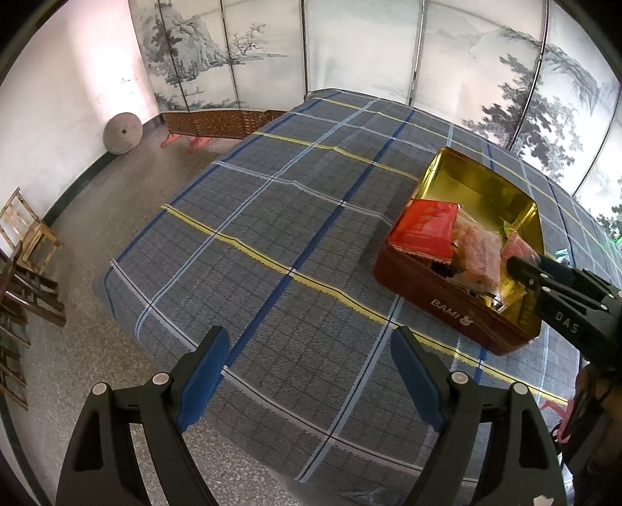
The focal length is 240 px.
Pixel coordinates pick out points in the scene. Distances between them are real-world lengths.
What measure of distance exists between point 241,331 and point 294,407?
0.079 meters

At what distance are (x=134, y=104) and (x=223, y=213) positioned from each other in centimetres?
281.9

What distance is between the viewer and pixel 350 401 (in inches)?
6.38

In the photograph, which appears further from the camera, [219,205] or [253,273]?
[219,205]

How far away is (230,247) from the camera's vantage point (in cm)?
24.5

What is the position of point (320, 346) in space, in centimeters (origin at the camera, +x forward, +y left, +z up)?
(18.9, -0.9, -6.7)

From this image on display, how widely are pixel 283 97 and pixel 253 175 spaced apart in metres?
1.062

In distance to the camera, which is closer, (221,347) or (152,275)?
(221,347)

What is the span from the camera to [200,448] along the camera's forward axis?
594 mm

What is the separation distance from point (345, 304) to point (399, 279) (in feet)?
0.173

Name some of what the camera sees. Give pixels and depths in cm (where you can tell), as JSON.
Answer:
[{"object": "stone wheel", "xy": [123, 132]}, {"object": "tin", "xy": [428, 288], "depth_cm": 18.1}]

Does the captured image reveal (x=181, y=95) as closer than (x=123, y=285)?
No

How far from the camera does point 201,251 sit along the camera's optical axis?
0.245 m

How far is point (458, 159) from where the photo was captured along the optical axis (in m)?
0.279

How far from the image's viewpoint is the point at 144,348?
0.183m

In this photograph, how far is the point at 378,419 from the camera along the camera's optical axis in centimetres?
15.2

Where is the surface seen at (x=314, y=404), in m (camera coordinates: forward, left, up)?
(0.161, -0.004, -0.107)

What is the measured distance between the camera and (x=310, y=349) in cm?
18.7
